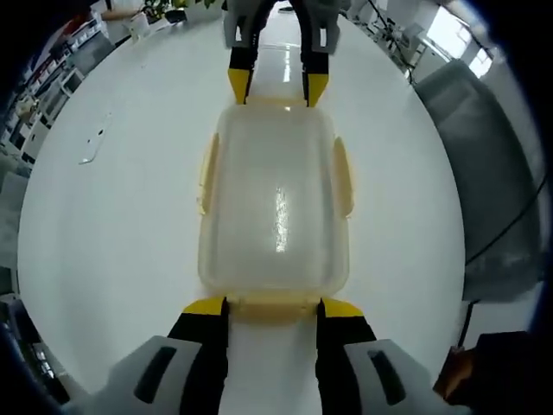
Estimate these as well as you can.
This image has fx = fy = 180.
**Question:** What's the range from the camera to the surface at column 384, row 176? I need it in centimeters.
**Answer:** About 16.9cm from the camera.

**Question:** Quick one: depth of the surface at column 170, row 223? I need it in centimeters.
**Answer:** Estimated at 14.9cm.

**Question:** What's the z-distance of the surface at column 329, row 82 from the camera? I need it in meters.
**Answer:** Looks like 0.207m.

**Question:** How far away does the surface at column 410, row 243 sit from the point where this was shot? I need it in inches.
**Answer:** The depth is 6.0in.

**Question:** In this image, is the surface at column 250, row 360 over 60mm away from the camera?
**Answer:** yes

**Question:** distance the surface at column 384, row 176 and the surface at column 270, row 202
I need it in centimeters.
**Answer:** 13.0cm or so.

